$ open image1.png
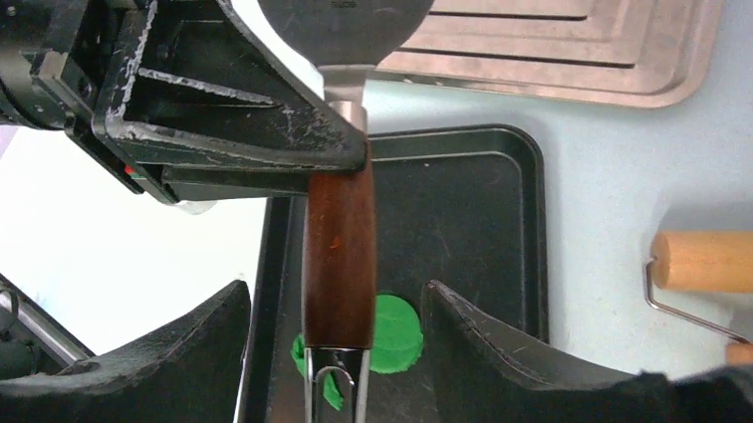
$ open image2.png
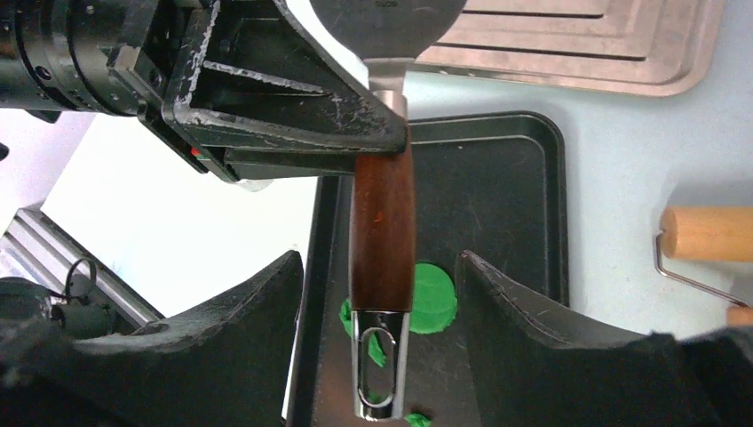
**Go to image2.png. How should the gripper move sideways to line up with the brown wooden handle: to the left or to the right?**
Right

